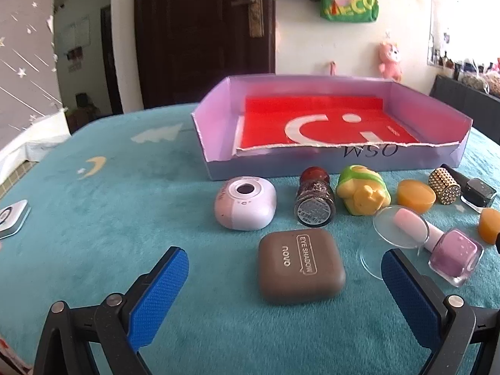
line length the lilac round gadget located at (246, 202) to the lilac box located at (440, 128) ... 286 mm.
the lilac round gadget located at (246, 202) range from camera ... 160 mm.
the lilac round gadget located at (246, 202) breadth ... 45 mm.
